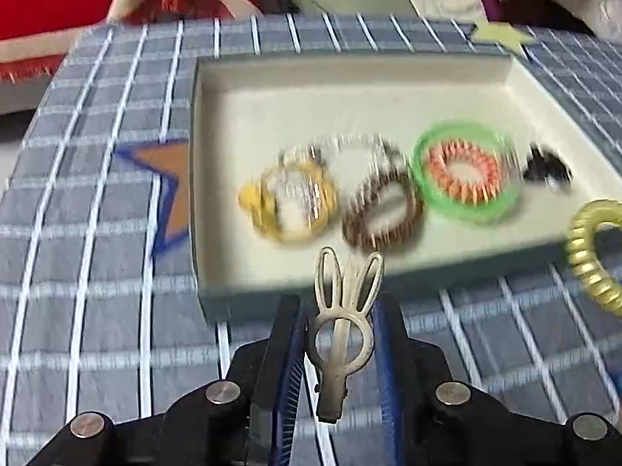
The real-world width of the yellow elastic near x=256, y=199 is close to 2.0 inches.
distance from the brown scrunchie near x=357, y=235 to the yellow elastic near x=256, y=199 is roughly 2.5 inches
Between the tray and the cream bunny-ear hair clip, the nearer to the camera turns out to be the cream bunny-ear hair clip.
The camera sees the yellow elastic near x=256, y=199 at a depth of 10.1 inches.
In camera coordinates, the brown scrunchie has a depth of 9.6 inches.
